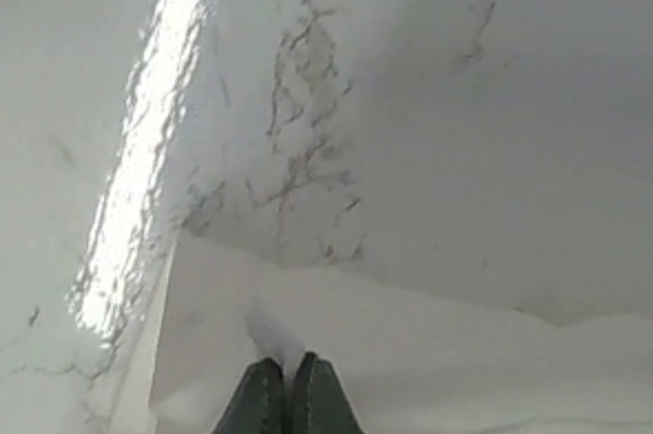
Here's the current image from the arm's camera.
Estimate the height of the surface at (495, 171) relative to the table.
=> Its height is 0.0 cm.
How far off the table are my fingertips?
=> I'd estimate 10.8 cm.
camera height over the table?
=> The camera is at 23.7 cm.
